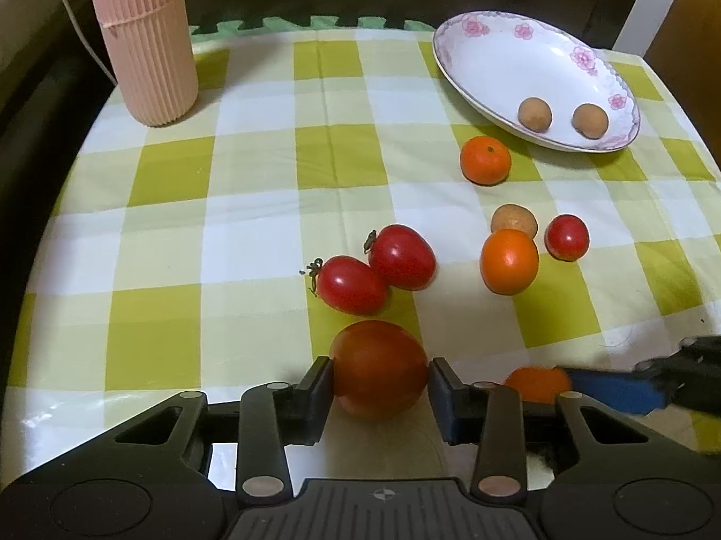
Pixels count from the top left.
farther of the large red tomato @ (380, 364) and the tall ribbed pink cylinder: The tall ribbed pink cylinder.
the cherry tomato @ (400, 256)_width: 1.5 inches.
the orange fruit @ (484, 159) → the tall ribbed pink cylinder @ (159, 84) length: 8.8 inches.
